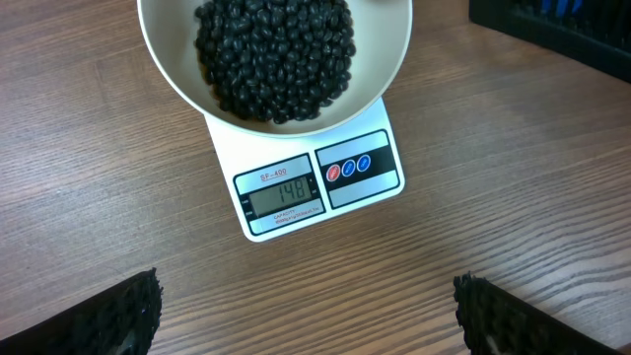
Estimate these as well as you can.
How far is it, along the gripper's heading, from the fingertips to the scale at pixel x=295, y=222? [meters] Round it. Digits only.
0.17
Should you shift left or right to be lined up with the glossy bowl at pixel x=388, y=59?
right
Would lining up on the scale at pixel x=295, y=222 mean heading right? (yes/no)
no
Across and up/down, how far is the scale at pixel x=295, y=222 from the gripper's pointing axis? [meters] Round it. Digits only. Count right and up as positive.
-0.02, -0.09
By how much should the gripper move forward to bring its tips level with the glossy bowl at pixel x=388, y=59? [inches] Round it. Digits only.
6
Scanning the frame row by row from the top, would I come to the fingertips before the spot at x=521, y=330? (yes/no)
yes
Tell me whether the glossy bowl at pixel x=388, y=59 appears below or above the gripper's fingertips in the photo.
above
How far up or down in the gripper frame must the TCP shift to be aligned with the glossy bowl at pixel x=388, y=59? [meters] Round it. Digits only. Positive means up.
0.05
